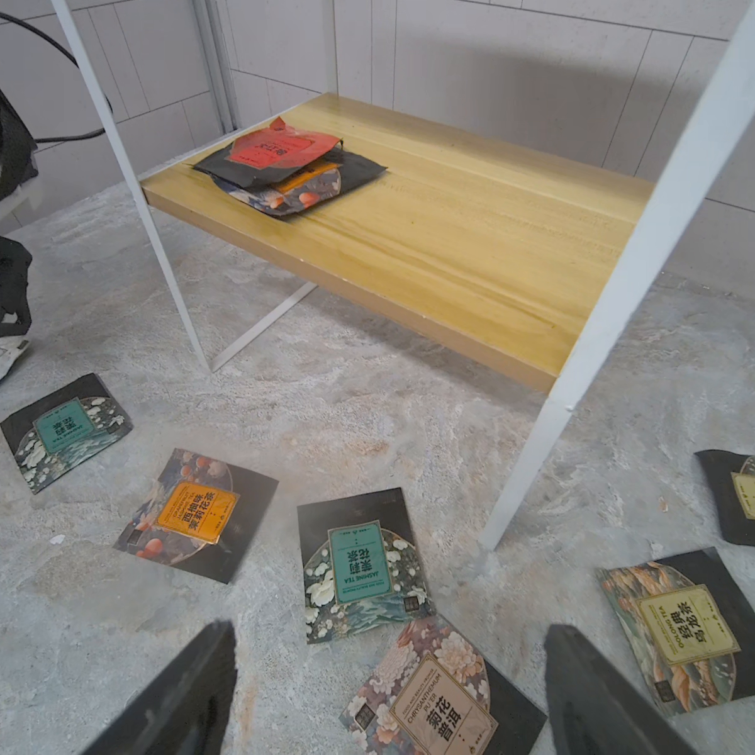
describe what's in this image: Colorful tea packets are scattered on a mottled gray floor around a low shelf, with a few more piled on the shelf, and dark gripper fingers show at the bottom.
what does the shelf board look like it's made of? It looks like light, yellowish wood.
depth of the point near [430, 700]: The estimated depth of the point near [430, 700] from the camera is 24.4 centimetres.
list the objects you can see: Several tea packets, a wooden shelf on a white frame, a black cable and some dark items at the left edge.
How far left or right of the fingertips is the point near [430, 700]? The side offset from the fingertips to the point near [430, 700] works out to 2.3 centimetres right.
